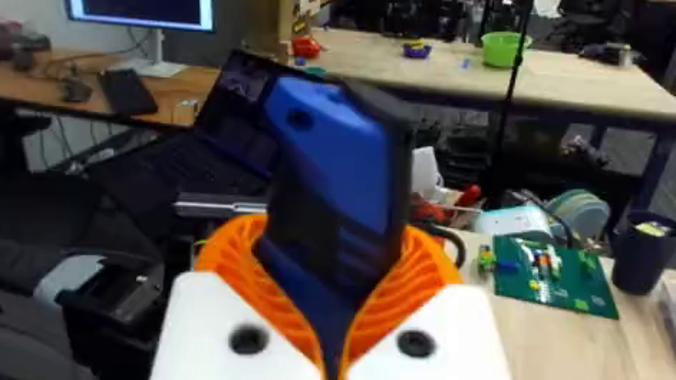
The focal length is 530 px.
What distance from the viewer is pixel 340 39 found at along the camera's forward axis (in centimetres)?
284.9

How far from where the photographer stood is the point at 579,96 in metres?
2.201

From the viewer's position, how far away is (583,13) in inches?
262.61

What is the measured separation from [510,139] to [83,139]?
92.40 inches

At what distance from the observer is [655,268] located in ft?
2.449

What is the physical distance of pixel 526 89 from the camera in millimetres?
2235

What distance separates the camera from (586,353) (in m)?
0.646

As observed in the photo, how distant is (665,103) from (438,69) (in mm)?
922

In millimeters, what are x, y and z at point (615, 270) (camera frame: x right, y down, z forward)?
(405, 118, 785)

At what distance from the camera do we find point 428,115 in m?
3.742

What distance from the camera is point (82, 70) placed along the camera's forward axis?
6.267ft

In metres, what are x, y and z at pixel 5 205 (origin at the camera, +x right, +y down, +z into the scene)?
(-1.069, 0.051, 1.636)

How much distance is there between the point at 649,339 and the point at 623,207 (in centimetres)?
178.5

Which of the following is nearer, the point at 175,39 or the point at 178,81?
the point at 178,81

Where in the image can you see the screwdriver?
(336, 202)

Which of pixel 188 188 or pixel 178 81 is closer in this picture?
pixel 188 188

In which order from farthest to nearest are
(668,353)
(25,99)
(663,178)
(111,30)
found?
(663,178) → (111,30) → (25,99) → (668,353)

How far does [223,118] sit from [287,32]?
4.718 ft
